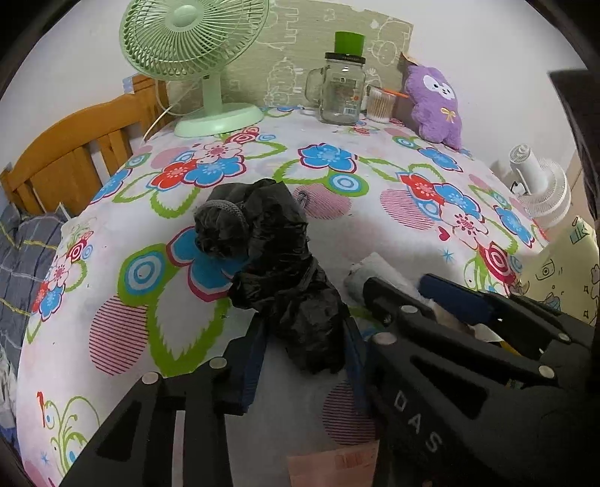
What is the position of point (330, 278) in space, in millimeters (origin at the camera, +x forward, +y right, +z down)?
(151, 18, 11)

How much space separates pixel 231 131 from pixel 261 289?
0.32m

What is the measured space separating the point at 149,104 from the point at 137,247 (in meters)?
0.43

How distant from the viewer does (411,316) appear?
3.11 inches

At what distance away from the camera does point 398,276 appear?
13.3 cm

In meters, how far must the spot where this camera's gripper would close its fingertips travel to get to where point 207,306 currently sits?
0.06

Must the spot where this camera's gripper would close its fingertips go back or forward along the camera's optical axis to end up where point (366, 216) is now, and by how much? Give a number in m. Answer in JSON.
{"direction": "forward", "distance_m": 0.063}

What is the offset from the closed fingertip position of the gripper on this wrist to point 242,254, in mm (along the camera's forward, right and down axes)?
(14, -38, -40)

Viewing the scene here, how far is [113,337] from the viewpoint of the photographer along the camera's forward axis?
0.11m

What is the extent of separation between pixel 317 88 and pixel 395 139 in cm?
22.6

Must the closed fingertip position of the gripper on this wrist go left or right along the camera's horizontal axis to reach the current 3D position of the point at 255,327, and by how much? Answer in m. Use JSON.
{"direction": "left", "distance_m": 0.022}

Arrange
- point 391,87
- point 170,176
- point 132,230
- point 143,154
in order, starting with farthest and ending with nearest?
point 391,87 → point 143,154 → point 170,176 → point 132,230

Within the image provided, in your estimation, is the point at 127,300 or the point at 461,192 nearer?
the point at 127,300

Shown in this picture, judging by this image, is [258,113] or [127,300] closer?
[127,300]

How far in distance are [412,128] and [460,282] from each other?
16.69 inches

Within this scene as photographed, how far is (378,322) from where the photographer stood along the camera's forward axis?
0.13 metres

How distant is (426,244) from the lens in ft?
0.58

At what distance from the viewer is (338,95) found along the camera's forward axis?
32.0 centimetres

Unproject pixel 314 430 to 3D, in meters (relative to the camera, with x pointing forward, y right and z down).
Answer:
(0.092, 0.006, 0.083)

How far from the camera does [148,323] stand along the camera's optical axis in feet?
0.39

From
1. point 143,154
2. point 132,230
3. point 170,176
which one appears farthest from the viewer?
point 143,154

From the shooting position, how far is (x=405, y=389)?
4.8cm

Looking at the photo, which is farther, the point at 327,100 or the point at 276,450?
the point at 327,100

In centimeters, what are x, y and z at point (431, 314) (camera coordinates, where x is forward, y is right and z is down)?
(8.5, 5.4, 2.2)

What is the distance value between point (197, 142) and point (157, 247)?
0.22 metres

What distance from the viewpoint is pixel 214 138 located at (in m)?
0.30

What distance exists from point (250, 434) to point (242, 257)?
107mm
